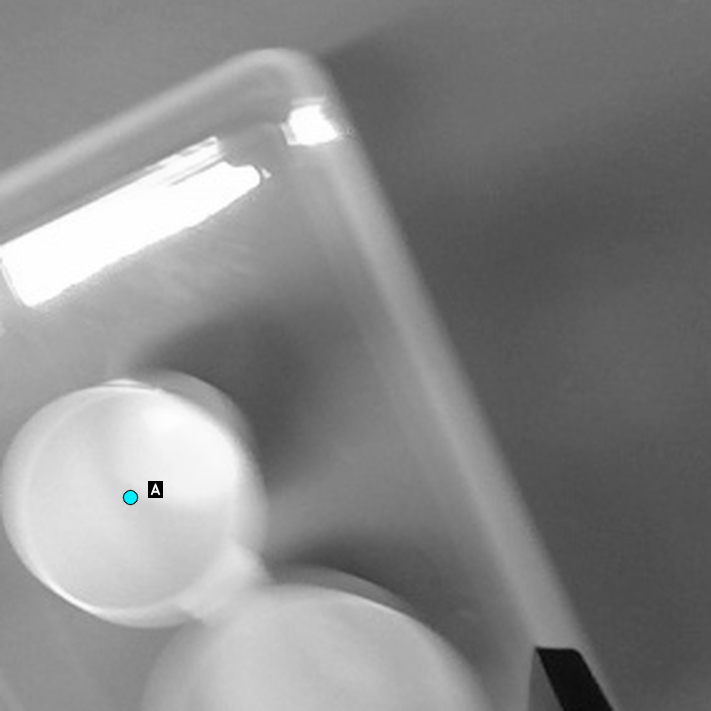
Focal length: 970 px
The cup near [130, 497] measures 8.4 centimetres across.
